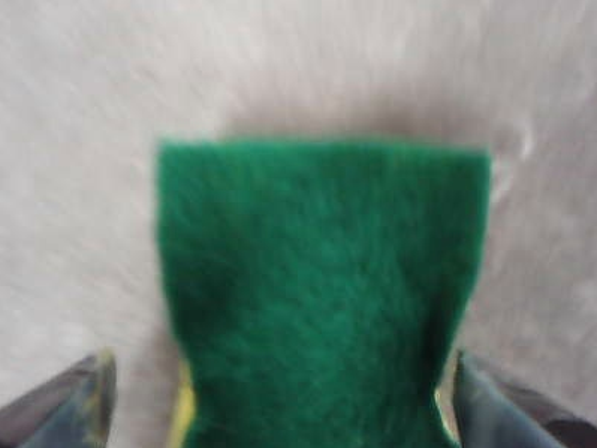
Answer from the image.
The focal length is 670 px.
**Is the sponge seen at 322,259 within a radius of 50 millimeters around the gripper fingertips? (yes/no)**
yes

